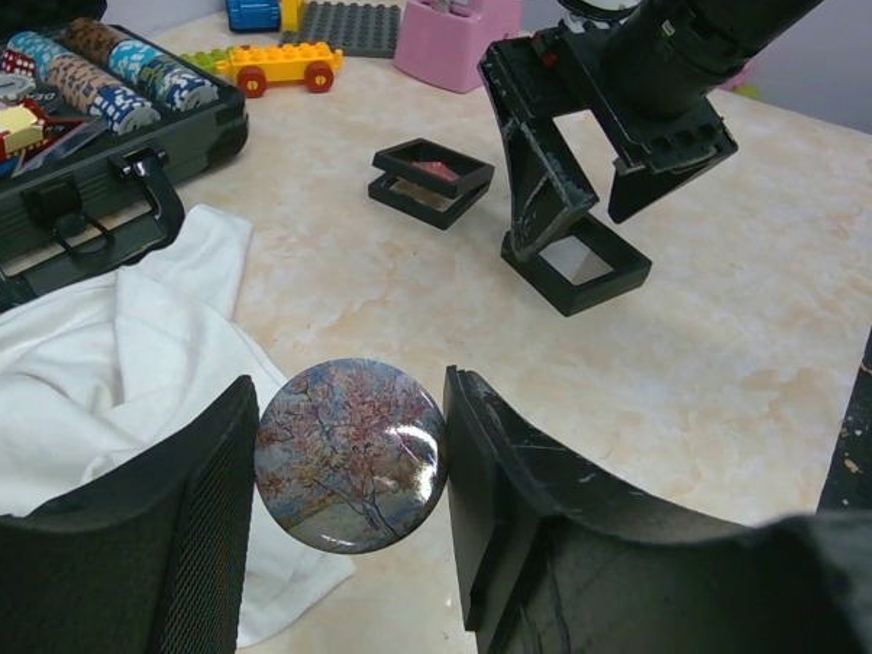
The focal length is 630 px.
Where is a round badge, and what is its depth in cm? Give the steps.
Pixel: (352, 469)
Edge pixels: (350, 359), (350, 553)
Span in the image = 553 - 359 = 194 px
Actual span ≈ 4.2 cm
Depth = focal length · actual span / span in the image = 630 · 4.2 / 194 = 13.6 cm
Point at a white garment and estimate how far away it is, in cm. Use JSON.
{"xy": [87, 372], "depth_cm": 32.2}
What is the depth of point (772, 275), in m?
0.427
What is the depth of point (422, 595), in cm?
26.7
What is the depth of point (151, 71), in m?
0.479
